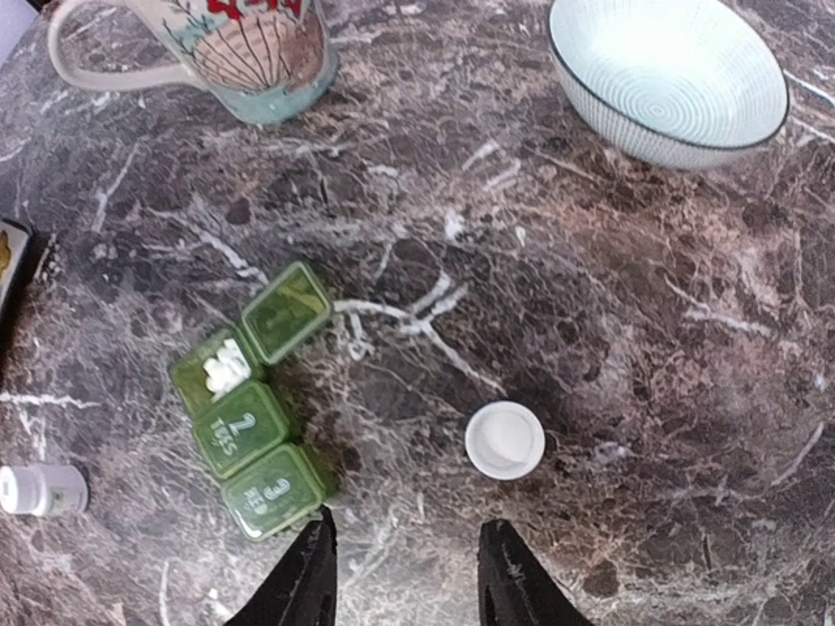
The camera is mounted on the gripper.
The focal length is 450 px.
If a scanner moves across this frame right to left, which of the small white bottle located at <39, 489> or the white round cap located at <505, 436> gets scanned earlier? Answer: the white round cap
An instruction says 'move ___ from the white round cap located at <505, 436> to reach the small white bottle located at <39, 489>' in the camera's view. Which word would make it wrong, left or right? Answer: right
